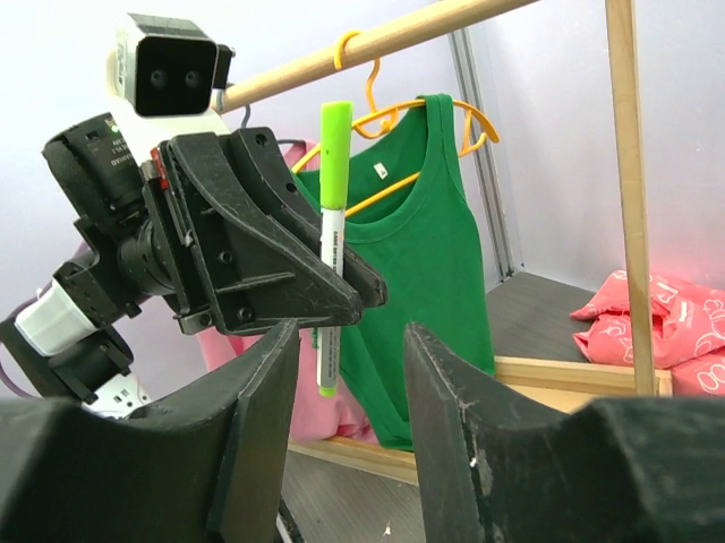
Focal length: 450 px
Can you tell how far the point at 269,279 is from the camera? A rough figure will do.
About 201 mm from the camera.
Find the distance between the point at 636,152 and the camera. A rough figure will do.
The camera is 373 mm from the point at 636,152.
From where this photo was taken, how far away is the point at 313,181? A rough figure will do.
I'd estimate 477 mm.
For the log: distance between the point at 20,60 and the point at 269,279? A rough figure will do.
roughly 626 mm
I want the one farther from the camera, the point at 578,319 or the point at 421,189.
The point at 578,319 lies farther out.
